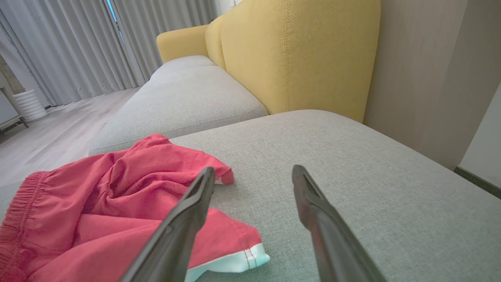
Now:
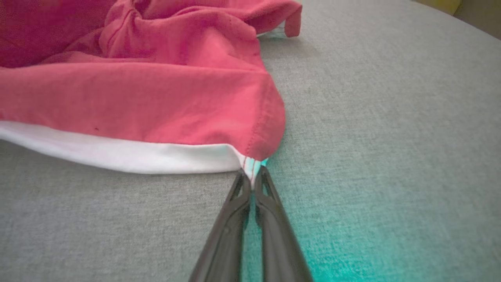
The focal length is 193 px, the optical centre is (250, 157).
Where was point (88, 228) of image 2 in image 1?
out of view
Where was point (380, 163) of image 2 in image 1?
out of view
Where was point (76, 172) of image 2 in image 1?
out of view
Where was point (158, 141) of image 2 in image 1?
out of view
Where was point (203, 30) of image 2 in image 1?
[153, 204]
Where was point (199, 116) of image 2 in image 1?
out of view
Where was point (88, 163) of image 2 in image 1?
out of view
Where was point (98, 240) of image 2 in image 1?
out of view
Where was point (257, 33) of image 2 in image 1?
hidden
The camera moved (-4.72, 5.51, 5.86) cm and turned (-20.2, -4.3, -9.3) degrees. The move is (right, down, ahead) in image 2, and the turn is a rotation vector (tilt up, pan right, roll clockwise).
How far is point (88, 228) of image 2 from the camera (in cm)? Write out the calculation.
Match in image 1: out of view, so can't triangulate
Depth ≈ 9.5 cm
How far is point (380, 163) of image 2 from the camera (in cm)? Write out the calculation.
Match in image 1: out of view, so can't triangulate
Depth ≈ 10.6 cm
